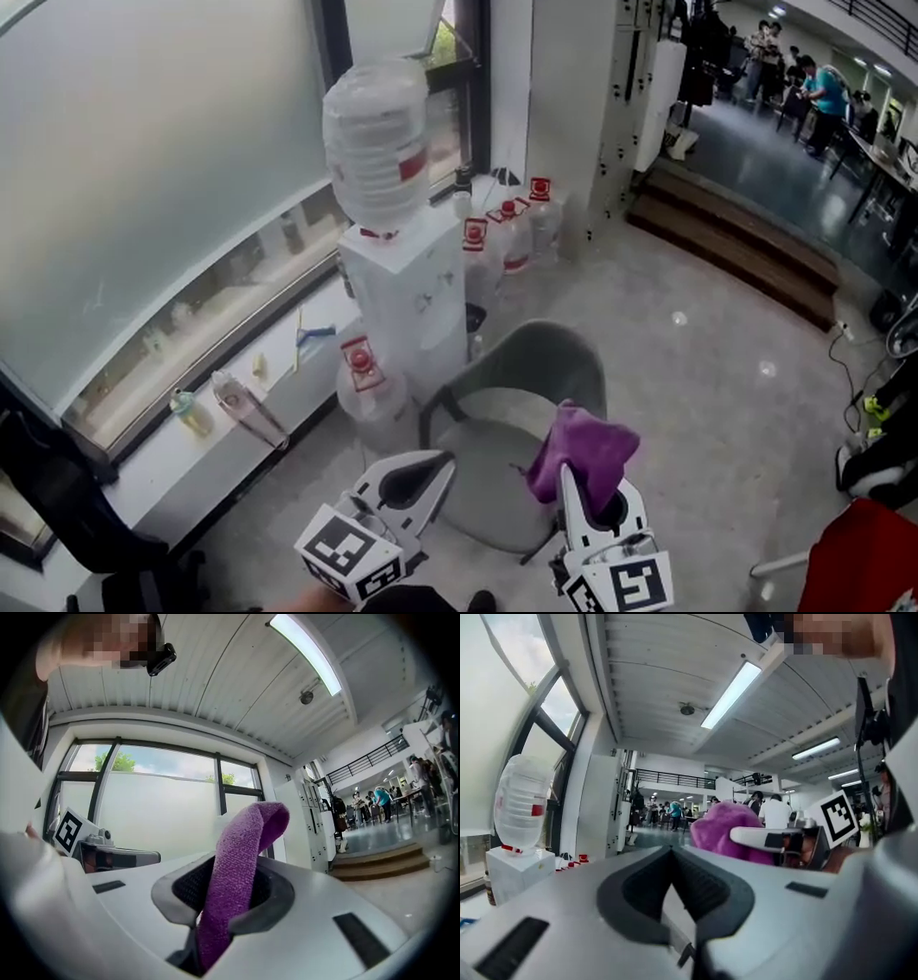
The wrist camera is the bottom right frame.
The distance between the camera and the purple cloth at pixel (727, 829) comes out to 0.22 m.
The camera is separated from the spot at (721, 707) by 1.44 m.
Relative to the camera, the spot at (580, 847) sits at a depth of 1.28 m.
